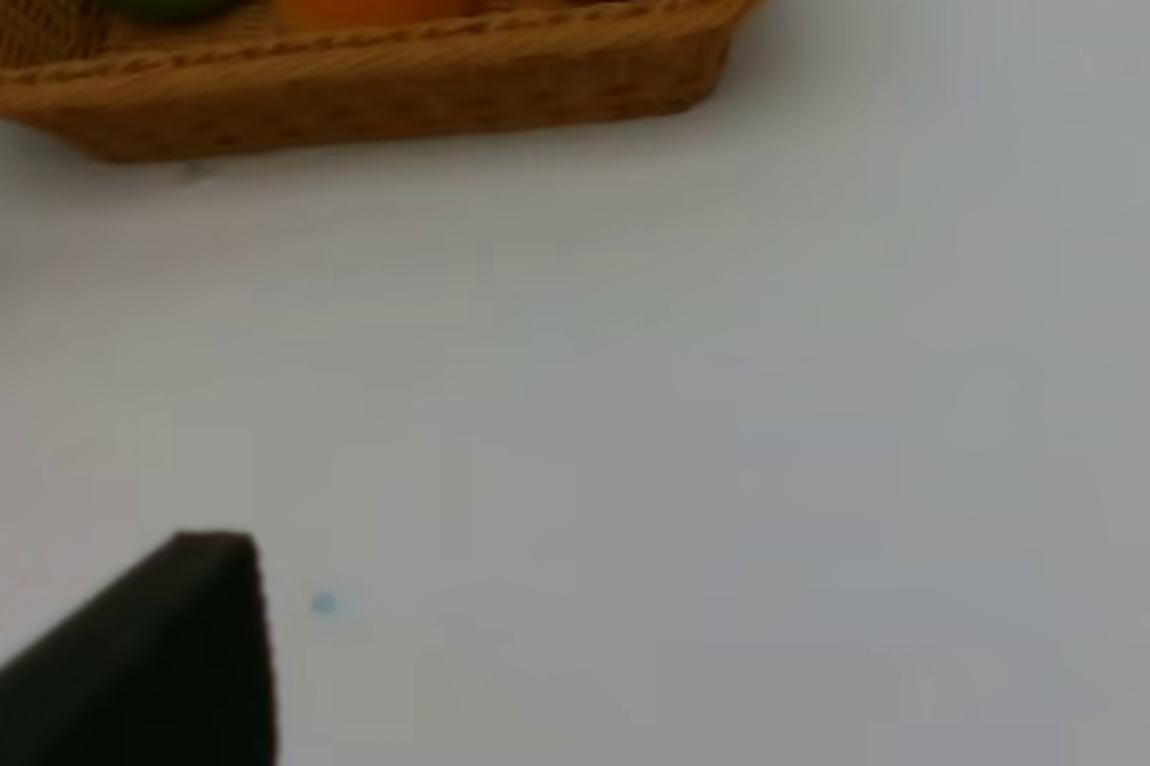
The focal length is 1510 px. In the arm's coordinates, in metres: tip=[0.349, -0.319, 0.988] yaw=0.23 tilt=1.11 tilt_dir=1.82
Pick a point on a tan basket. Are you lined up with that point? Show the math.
Tan basket: pixel (361, 89)
Going straight down, the gripper lands: below the picture
Error right in the picture: about -0.145 m
Error up in the picture: about 0.328 m
Picture right, in the arm's axes = (cos(yaw), sin(yaw)) = (cos(0.23), sin(0.23)) = (0.974, 0.228)
Picture up, in the arm's axes = (-sin(yaw), cos(yaw)) = (-0.228, 0.974)
Move = error right * picture right + error up * picture up = -0.145 * (0.974, 0.228) + 0.328 * (-0.228, 0.974) = (-0.216, 0.286) m
New position = tip + move = (0.349, -0.319) + (-0.216, 0.286) = (0.133, -0.033) m
Length of the move = sqrt((-0.216)^2 + 0.286^2) = 0.358 m
Lined up (within 0.02 m)? 0.358 >= 0.02, so no
